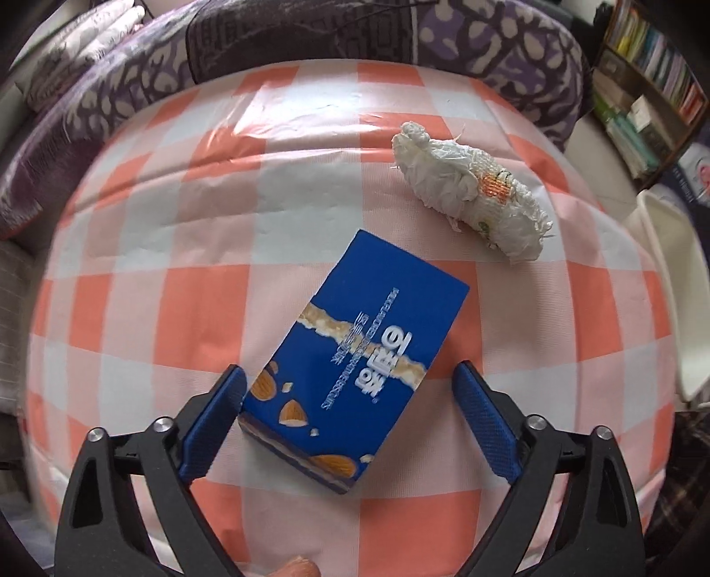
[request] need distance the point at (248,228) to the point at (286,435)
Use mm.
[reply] 104
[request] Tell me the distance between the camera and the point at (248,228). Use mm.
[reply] 137
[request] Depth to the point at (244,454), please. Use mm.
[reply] 105
